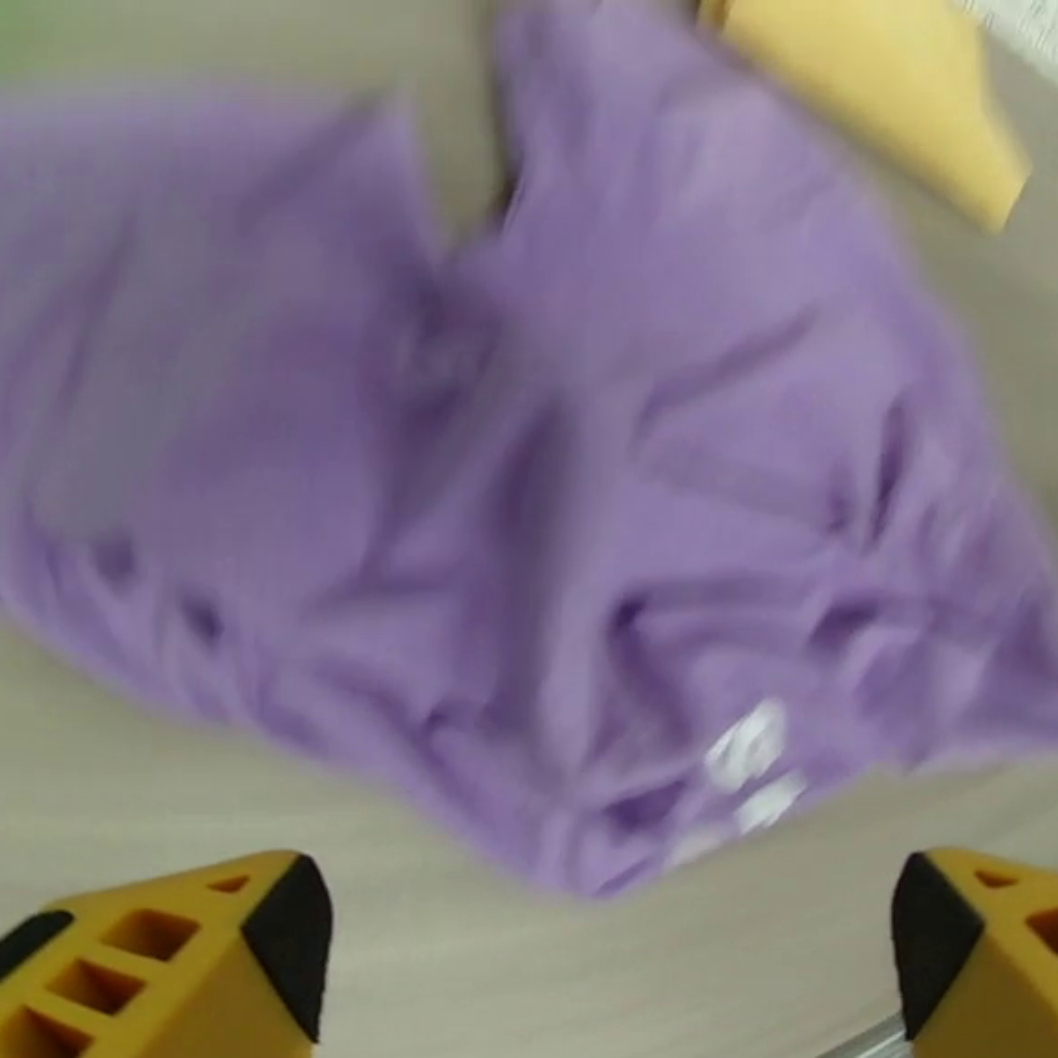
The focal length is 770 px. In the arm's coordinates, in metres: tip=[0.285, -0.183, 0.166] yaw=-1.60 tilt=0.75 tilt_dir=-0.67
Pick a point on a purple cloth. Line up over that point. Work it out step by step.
Purple cloth: pixel (604, 528)
Where the gripper would land: (344, 739)
Gap right in the picture ≈ 0.090 m
Gap up in the picture ≈ 0.072 m
Picture right, in the arm's axes = (cos(yaw), sin(yaw)) = (cos(-1.60), sin(-1.60)) = (-0.029, -1.000)
Picture up, in the arm's axes = (-sin(yaw), cos(yaw)) = (1.000, -0.029)
Move = gap right × picture right + gap up × picture up = 0.090 × (-0.029, -1.000) + 0.072 × (1.000, -0.029) = (0.069, -0.092) m
New position = tip + move = (0.285, -0.183) + (0.069, -0.092) = (0.354, -0.275) m
Length of the move = √(0.069² + (-0.092)²) = 0.115 m
Lined up already (within 0.02 m)? 0.115 ≥ 0.02, so no
